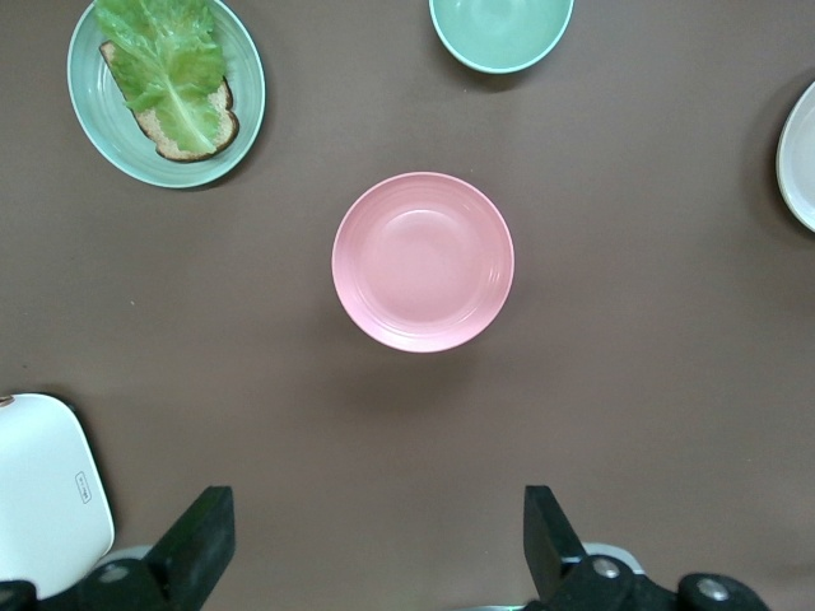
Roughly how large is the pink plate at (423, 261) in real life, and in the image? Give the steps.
Actual size ≈ 19.6 cm
Edge pixels: (422, 172), (422, 351)
Size in the image = 351 - 172 = 179 px
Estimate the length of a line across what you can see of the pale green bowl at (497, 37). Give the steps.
Actual size ≈ 11.6 cm
Edge pixels: (439, 36), (560, 36)
Size in the image = 560 - 439 = 121 px
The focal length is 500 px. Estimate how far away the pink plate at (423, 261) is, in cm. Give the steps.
Distance = focal length * actual size / size in the image = 500 * 19.6 / 179 = 54.7 cm
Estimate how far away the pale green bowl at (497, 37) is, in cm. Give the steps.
Distance = focal length * actual size / size in the image = 500 * 11.6 / 121 = 47.9 cm
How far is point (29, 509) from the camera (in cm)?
49.7
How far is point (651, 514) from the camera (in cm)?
62.9
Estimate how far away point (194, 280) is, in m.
0.56
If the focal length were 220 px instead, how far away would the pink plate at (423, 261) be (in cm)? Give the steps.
Distance = focal length * actual size / size in the image = 220 * 19.6 / 179 = 24.1 cm
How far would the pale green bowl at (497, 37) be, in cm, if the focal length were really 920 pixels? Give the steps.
Distance = focal length * actual size / size in the image = 920 * 11.6 / 121 = 88.2 cm
